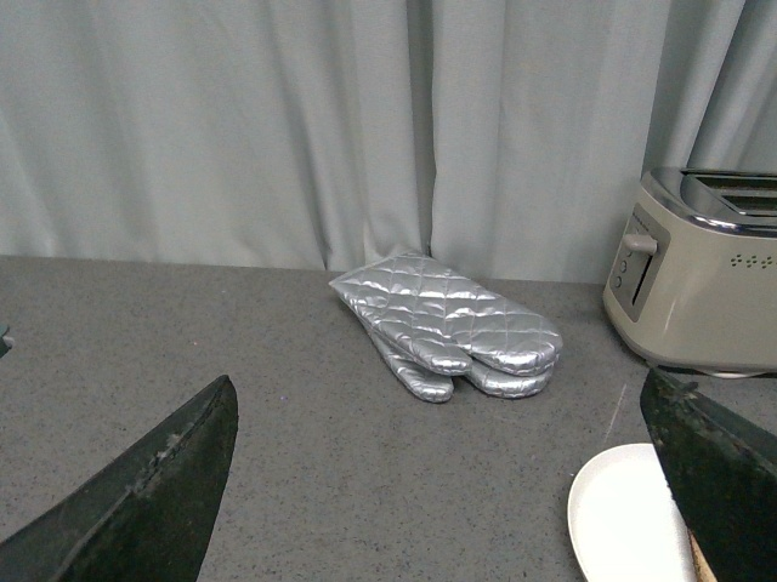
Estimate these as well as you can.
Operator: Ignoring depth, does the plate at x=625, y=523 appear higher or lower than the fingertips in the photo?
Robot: Lower
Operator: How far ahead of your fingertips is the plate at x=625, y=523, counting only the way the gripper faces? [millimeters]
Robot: About 160 mm
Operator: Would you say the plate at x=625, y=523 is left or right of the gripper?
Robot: Right
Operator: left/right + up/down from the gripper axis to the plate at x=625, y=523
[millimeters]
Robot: Right 178 mm, down 276 mm
